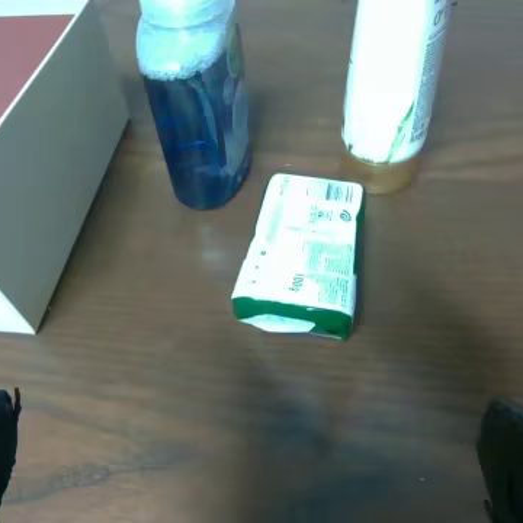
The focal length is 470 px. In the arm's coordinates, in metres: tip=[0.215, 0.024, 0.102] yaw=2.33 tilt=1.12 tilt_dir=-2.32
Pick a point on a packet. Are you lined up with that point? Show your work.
Packet: pixel (302, 254)
Spot straight below the gripper: below the image
Offset right in the image ≈ 0.018 m
Offset up in the image ≈ 0.114 m
Image right, in the arm's axes = (cos(yaw), sin(yaw)) = (cos(2.33), sin(2.33)) = (-0.688, 0.725)
Image up, in the arm's axes = (-sin(yaw), cos(yaw)) = (-0.725, -0.688)
Move = offset right × image right + offset up × image up = 0.018 × (-0.688, 0.725) + 0.114 × (-0.725, -0.688) = (-0.095, -0.065) m
Goal = tip + move = (0.215, 0.024) + (-0.095, -0.065) = (0.120, -0.041) m
Length of the move = √((-0.095)² + (-0.065)²) = 0.115 m
Lined up (within 0.02 m)? 0.115 ≥ 0.02, so no
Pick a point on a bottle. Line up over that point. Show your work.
Bottle: pixel (198, 109)
Spot straight below the gripper: below the image
Offset right in the image ≈ -0.029 m
Offset up in the image ≈ 0.174 m
Image right, in the arm's axes = (cos(yaw), sin(yaw)) = (cos(2.33), sin(2.33)) = (-0.688, 0.725)
Image up, in the arm's axes = (-sin(yaw), cos(yaw)) = (-0.725, -0.688)
Move = offset right × image right + offset up × image up = -0.029 × (-0.688, 0.725) + 0.174 × (-0.725, -0.688) = (-0.106, -0.141) m
Goal = tip + move = (0.215, 0.024) + (-0.106, -0.141) = (0.109, -0.117) m
Length of the move = √((-0.106)² + (-0.141)²) = 0.176 m
Already lined up (within 0.02 m)? 0.176 ≥ 0.02, so no
